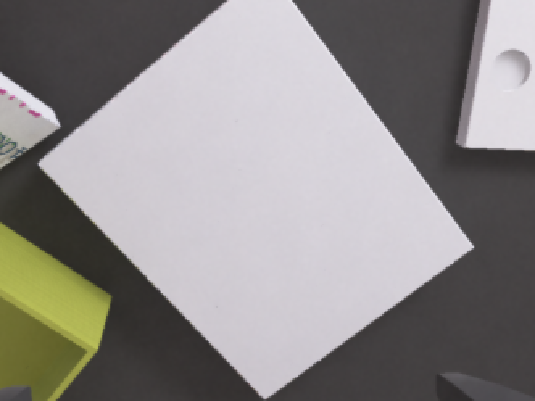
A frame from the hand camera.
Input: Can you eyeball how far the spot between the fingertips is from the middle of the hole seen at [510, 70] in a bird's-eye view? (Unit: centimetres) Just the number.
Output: 16
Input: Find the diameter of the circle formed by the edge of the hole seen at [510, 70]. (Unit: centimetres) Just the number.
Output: 2
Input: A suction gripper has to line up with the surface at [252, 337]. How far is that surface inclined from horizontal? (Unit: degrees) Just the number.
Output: 0
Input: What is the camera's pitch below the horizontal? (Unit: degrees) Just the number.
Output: 71
